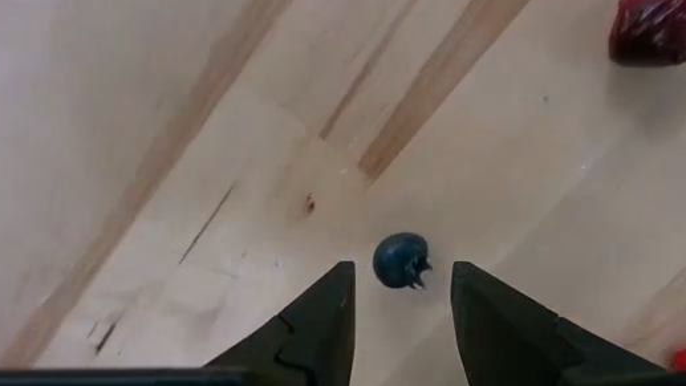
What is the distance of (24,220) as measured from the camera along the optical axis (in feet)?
0.39

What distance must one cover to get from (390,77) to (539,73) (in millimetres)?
38

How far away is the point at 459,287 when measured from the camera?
0.10m

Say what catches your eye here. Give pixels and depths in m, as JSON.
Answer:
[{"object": "table", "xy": [143, 125], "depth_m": 0.112}, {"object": "tiny dark blue berry", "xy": [401, 259], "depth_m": 0.111}]

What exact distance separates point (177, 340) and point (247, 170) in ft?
0.19

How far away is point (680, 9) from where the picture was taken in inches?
3.41

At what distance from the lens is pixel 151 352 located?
0.426 feet

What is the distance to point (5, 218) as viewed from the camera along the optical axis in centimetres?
11.9

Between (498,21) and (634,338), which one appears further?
(634,338)

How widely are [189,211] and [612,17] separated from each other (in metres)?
0.12

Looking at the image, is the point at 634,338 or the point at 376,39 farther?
the point at 634,338

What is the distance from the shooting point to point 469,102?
109mm

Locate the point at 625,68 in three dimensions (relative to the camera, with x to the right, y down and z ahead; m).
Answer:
(0.072, -0.032, 0.105)

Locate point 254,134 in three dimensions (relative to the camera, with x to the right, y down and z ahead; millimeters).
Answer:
(-22, -15, 112)

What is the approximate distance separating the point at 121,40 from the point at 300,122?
4.6 cm

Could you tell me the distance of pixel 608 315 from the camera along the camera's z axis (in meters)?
0.12

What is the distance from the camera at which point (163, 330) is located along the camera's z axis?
128mm
